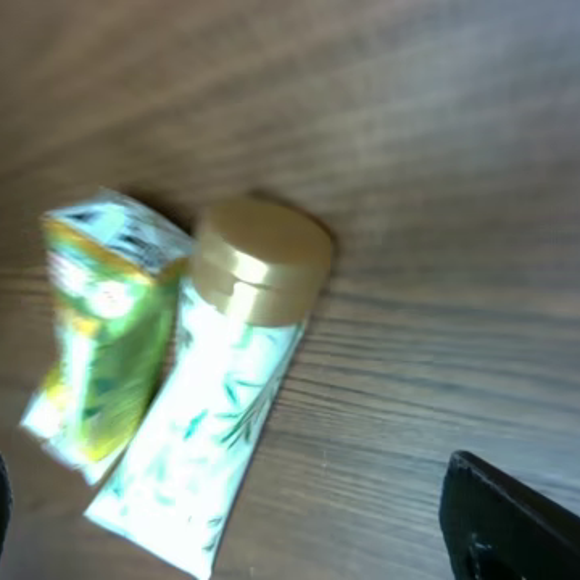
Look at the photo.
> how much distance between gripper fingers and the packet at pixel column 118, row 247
121 mm.
